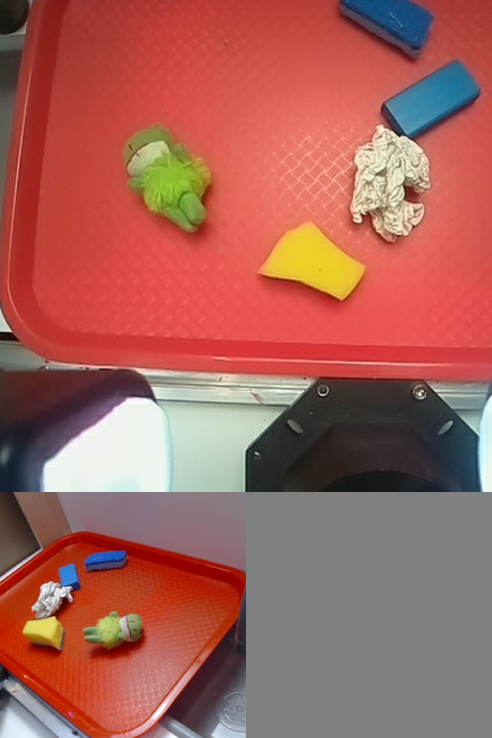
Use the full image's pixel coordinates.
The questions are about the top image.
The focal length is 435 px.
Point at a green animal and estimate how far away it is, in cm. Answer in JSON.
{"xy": [167, 174], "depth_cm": 26.5}
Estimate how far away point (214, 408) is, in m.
0.287
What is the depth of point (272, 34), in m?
0.308
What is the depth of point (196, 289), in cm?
29.3
